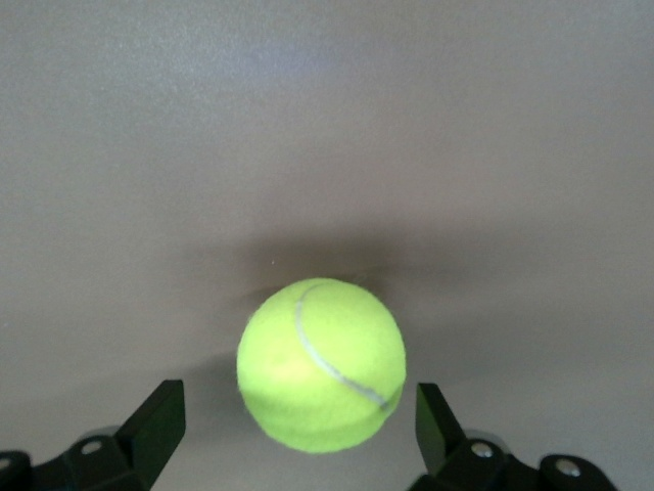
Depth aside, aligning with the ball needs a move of 0.008 m right and 0.032 m up.
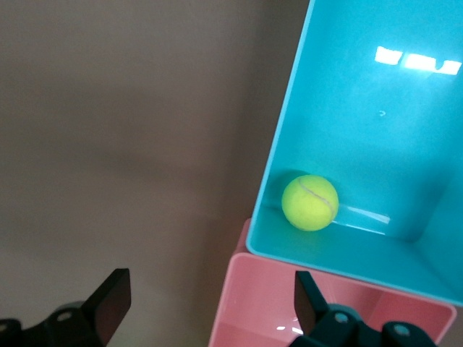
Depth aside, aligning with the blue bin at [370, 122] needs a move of 0.190 m right and 0.104 m up.
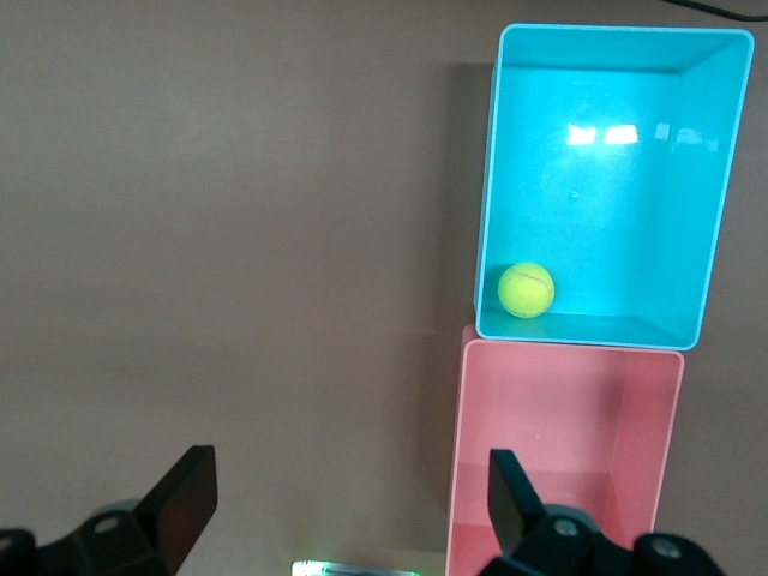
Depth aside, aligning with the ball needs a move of 0.176 m right and 0.019 m up.
